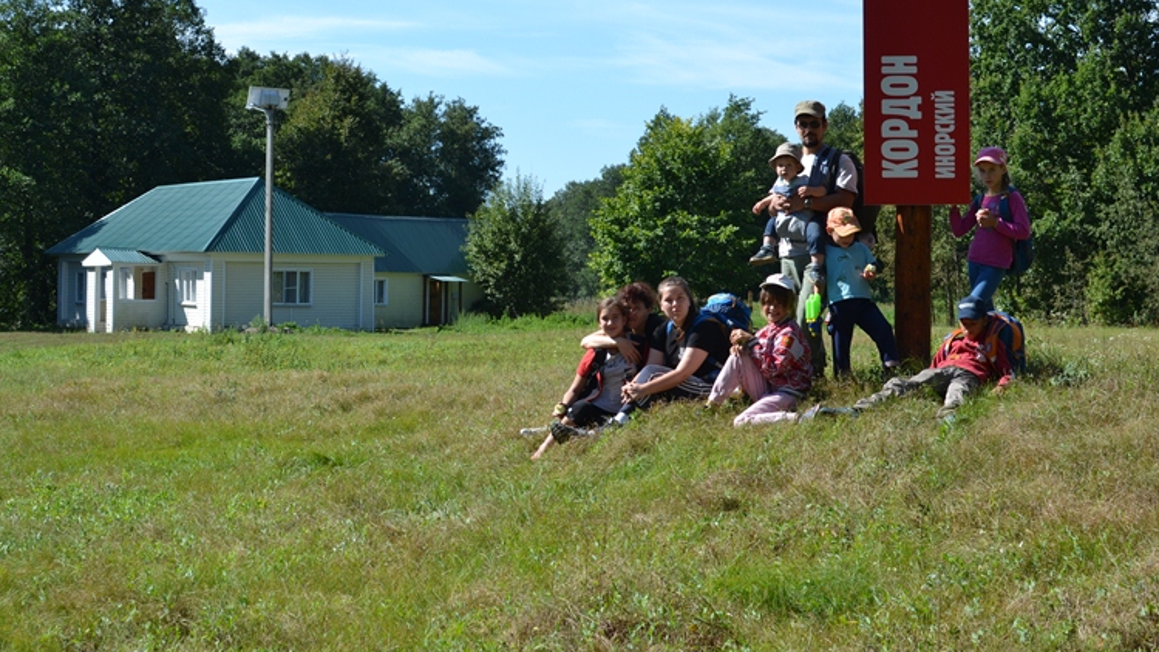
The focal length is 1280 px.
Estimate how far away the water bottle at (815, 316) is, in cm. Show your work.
Endpoints: (816, 291), (811, 336)
True span ≈ 32.6 cm
Apparent span = √((816 − 811)² + (336 − 291)²) = 45 px
Distance from the camera = focal length × true span / apparent span = 1280 × 32.6 / 45 = 927.3 cm
